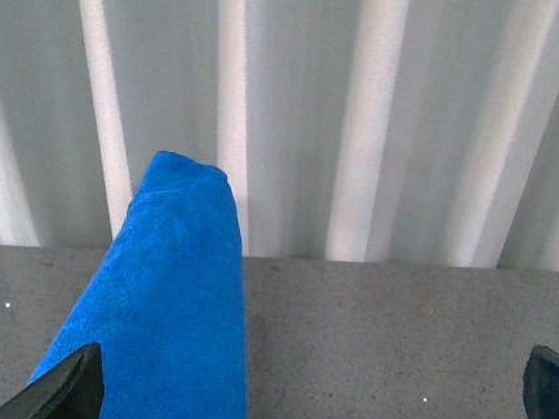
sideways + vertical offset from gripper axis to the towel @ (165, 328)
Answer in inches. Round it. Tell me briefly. Shift 3 inches left and 5 inches down.
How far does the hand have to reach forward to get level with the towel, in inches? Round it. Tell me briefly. 7 inches forward.
